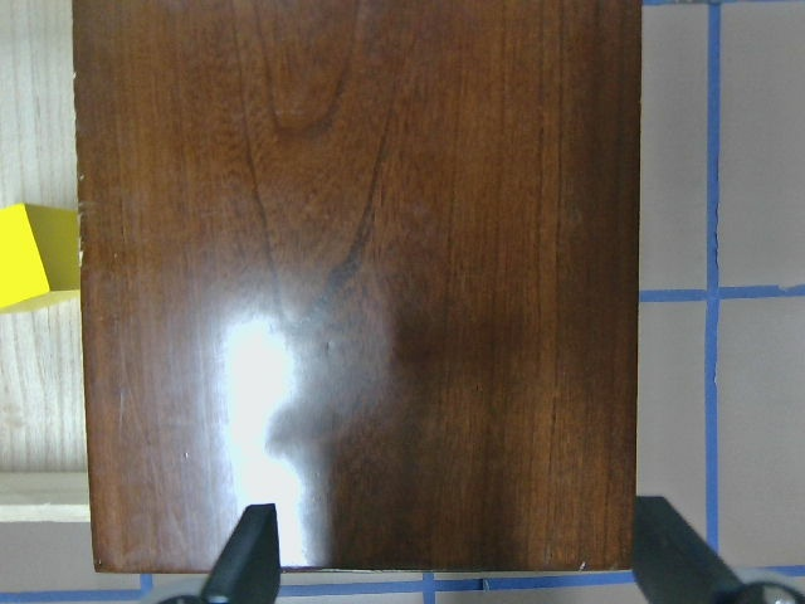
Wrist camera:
Can you tell how far the block @ (38, 233) is from the camera? Round it. -> Around 31 cm
Give me the in-plane correction for aiming the gripper at the block @ (38, 233). Round it. -> 21 cm left, then 8 cm up
